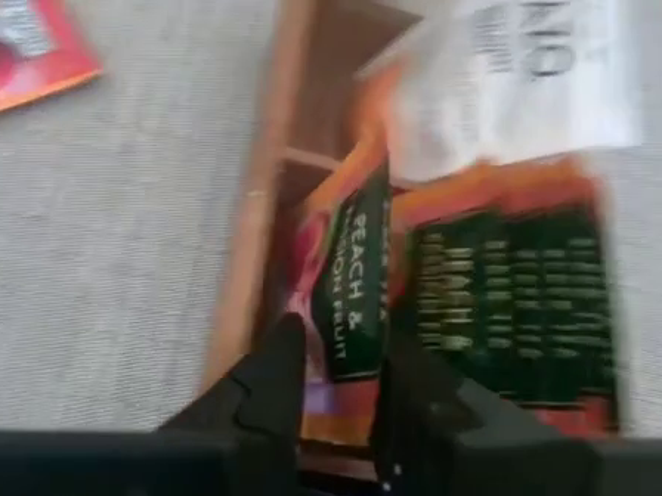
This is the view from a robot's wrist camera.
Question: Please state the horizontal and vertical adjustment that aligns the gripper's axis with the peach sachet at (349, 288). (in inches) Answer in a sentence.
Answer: In its own frame, the gripper should go toward the peach sachet at (349, 288) by 0.1 inches to the right and 0.8 inches up.

